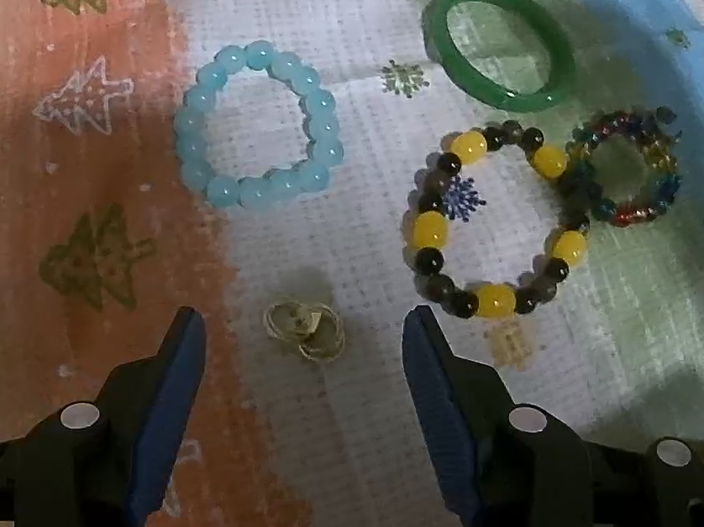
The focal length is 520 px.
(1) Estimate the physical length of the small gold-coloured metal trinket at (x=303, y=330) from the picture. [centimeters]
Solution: From one end to the other, the small gold-coloured metal trinket at (x=303, y=330) is roughly 2.5 cm.
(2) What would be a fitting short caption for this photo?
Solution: Gripper over jewellery on a patterned cloth
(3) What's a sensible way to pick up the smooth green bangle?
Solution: Grip its rim gently and lift it slowly, since it could be brittle if dropped.
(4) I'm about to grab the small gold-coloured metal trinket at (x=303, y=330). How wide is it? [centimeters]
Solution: The span of the small gold-coloured metal trinket at (x=303, y=330) from edge to edge is 1.8 cm.
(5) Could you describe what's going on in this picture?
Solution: Several pieces of ring-shaped jewellery, most of them beaded bracelets, are laid out on a colourful cloth printed with trees and snowflake-like shapes. A small gold-coloured looped trinket lies among them, between the two dark jaws of a gripper reaching in from the bottom of the view.
